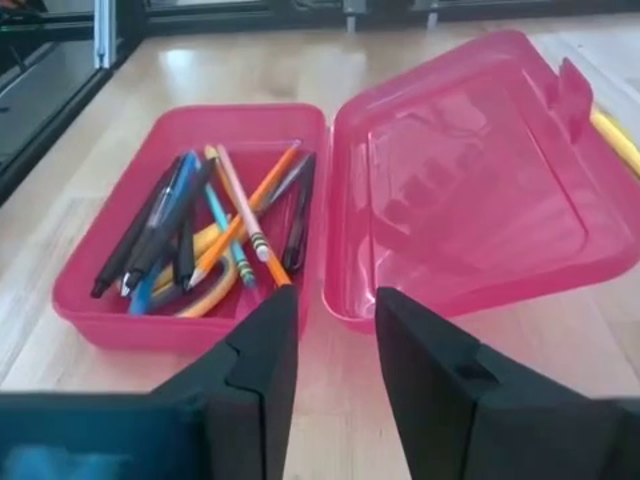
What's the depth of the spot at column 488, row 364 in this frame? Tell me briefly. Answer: I'd estimate 6.8 cm.
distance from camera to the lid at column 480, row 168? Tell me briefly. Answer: Maybe 24.9 cm.
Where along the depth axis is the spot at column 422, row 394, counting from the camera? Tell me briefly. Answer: The spot at column 422, row 394 sits about 7.8 cm away.
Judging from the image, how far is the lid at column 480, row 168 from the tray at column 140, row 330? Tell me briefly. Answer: 20.3 cm
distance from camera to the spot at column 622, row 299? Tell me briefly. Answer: It's about 25.1 cm away.
